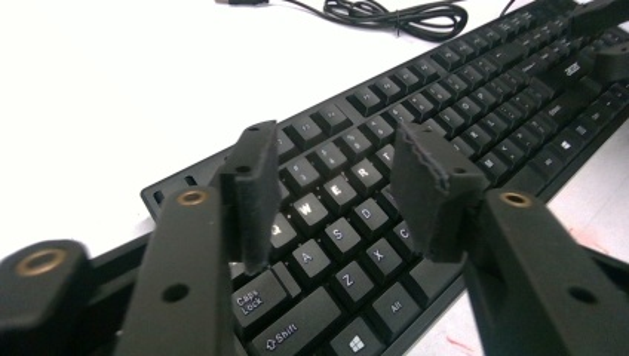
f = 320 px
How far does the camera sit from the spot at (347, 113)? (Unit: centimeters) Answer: roughly 19.5cm
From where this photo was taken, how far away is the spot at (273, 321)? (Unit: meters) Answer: roughly 0.132m
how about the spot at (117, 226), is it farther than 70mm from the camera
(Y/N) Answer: Y
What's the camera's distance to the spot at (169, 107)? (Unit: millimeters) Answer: roughly 200mm
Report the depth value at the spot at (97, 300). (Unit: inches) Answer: roughly 2.4in
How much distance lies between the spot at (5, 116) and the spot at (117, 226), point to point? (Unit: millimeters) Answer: roughly 98mm
